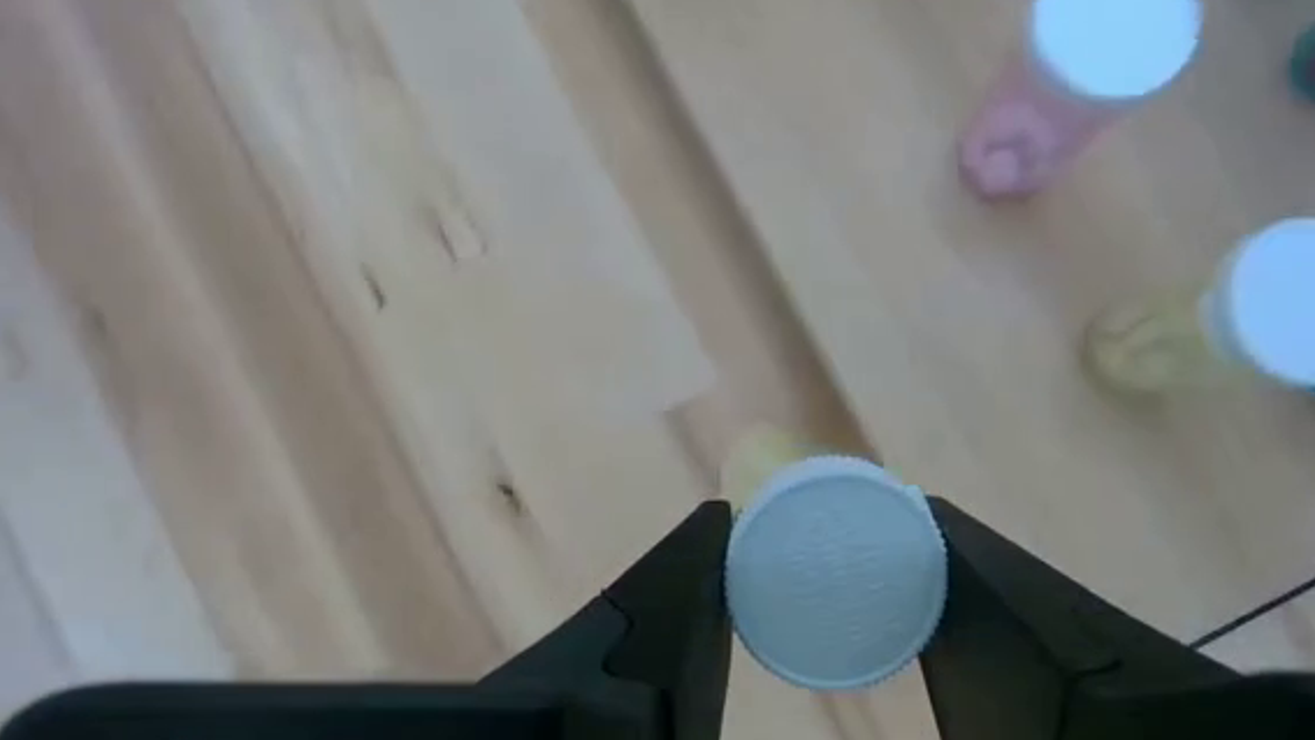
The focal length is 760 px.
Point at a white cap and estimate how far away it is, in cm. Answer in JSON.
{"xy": [836, 560], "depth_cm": 8.6}
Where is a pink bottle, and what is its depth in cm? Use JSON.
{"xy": [1109, 45], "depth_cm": 11.9}
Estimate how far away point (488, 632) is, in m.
0.228
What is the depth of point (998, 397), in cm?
17.9
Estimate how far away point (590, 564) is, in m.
0.227
